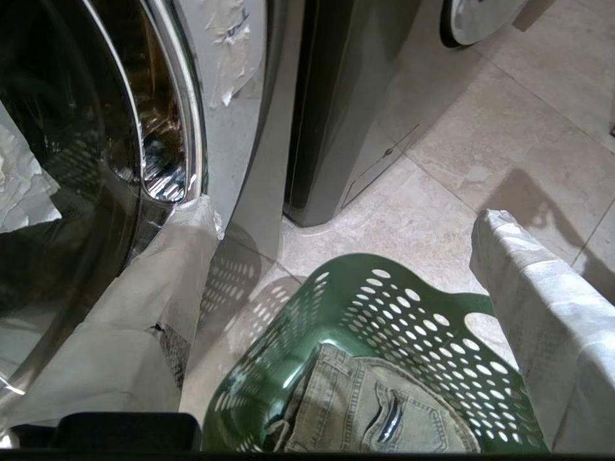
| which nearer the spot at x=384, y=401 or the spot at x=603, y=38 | The spot at x=384, y=401. |
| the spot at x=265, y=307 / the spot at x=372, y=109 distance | 38 cm. |
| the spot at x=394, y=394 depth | 60 cm. |
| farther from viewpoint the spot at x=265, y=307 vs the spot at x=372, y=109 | The spot at x=265, y=307. |
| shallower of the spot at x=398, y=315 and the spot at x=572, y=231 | The spot at x=398, y=315. |
